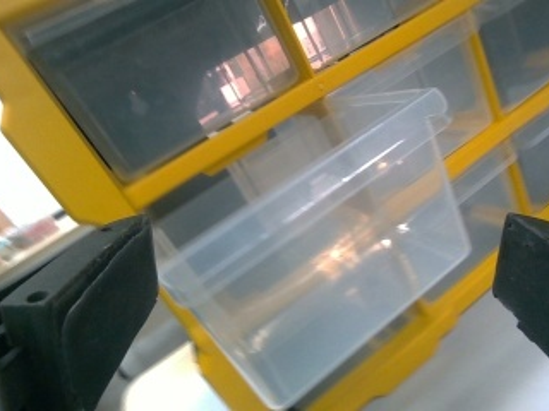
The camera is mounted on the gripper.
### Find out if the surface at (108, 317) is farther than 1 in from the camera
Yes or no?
Yes

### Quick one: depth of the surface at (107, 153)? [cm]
18.6 cm

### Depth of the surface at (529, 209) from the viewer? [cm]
29.4 cm

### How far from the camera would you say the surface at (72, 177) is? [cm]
17.0 cm

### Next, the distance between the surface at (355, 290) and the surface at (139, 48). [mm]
153 mm

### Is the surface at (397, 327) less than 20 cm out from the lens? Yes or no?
No

